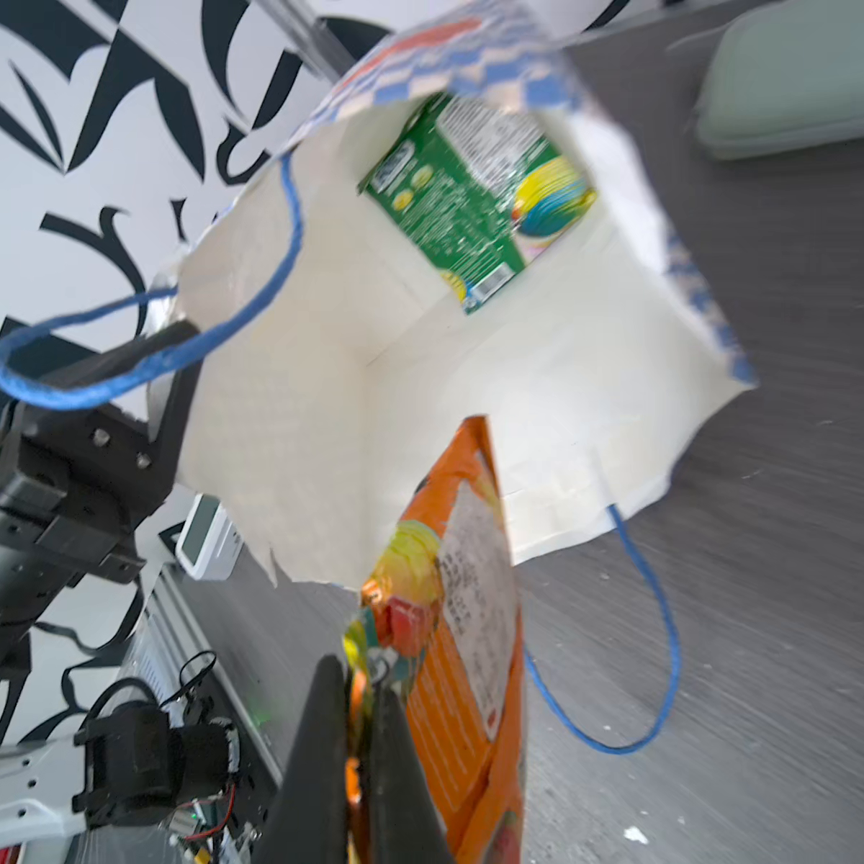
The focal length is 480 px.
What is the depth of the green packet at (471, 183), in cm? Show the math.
Actual span ≈ 13.9 cm
Endpoints: (412, 117), (535, 255)
Span in pixels = √((535 − 412)² + (255 − 117)²) = 185 px
Depth = focal length × actual span / span in pixels = 480 × 13.9 / 185 = 36.1 cm
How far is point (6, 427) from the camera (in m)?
0.226
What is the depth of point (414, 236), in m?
0.423
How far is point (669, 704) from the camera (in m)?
0.275
